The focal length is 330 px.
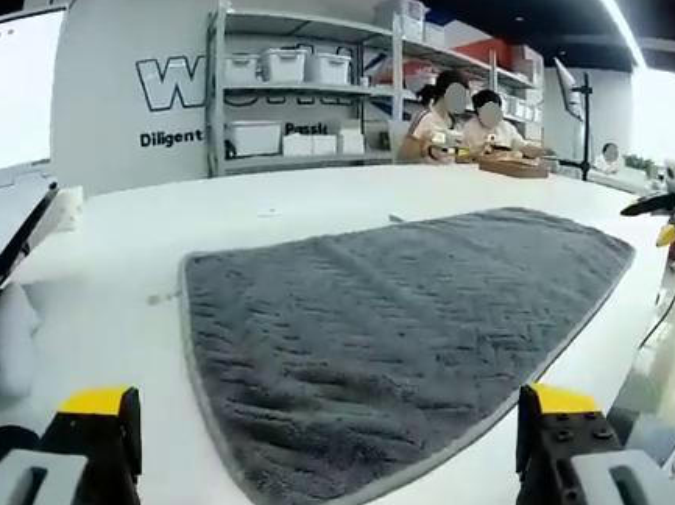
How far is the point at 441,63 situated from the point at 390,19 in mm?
1006

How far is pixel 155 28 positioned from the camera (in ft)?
6.366

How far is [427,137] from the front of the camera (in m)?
1.714

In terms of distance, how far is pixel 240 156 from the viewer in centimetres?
235.8

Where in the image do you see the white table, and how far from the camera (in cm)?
(117, 261), 37.8 cm

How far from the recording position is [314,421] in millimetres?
167

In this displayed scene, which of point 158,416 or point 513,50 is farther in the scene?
point 513,50

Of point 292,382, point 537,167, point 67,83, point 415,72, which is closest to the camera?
point 292,382

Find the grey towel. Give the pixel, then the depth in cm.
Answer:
(390, 323), 26.5 cm

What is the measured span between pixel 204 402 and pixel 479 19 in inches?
198.47

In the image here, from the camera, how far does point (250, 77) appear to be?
2128 millimetres

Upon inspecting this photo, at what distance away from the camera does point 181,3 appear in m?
1.969

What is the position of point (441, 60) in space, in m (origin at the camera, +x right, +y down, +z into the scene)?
(1.178, -2.124, 3.090)

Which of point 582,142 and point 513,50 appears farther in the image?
point 513,50

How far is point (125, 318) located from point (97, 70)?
107.37 inches

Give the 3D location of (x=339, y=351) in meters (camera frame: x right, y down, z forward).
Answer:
(0.001, 0.071, 0.231)

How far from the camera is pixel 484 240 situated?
1.507 feet

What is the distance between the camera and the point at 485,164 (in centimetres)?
148.5

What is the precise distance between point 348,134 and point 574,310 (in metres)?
2.750
